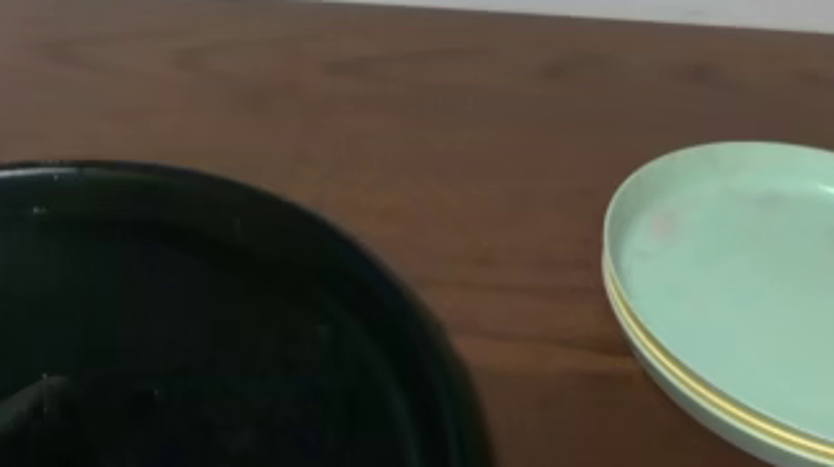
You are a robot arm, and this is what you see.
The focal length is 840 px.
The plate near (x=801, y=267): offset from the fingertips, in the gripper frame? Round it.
Right by 14 centimeters / down by 14 centimeters / forward by 24 centimeters
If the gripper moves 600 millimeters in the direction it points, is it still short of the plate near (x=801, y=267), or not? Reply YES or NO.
NO
